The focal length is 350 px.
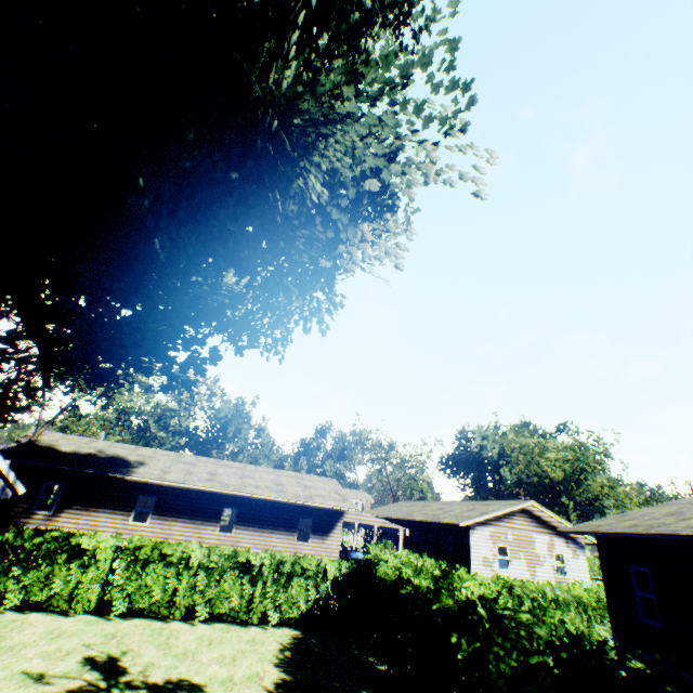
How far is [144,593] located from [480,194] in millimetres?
16445

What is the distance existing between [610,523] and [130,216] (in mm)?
18463

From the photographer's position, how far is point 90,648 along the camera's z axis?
8945mm

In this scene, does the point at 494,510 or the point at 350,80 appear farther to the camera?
the point at 494,510

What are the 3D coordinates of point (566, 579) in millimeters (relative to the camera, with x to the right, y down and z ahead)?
(15938, 16878, 25062)

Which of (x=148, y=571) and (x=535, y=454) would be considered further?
(x=535, y=454)

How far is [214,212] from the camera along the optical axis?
29.2ft

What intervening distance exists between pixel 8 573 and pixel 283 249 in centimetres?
1318

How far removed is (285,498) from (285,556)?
8576 mm

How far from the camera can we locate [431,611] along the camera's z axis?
20.3 ft

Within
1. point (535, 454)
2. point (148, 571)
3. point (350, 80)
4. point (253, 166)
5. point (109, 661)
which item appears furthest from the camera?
point (535, 454)

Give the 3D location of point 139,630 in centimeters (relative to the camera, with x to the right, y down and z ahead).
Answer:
(-627, 860, 1048)

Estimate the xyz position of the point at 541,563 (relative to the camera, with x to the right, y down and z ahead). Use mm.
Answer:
(14066, 15625, 24938)

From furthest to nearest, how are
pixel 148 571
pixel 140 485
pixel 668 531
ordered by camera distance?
1. pixel 140 485
2. pixel 148 571
3. pixel 668 531

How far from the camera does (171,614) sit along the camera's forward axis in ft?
39.4

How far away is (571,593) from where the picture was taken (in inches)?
642

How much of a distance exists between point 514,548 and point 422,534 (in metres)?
7.44

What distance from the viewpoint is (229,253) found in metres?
12.8

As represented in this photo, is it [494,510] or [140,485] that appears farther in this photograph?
[494,510]

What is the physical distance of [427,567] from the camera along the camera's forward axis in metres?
8.46

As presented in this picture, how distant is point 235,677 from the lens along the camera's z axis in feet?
27.8

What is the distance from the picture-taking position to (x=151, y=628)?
35.4ft

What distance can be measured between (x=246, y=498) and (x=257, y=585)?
10.1m
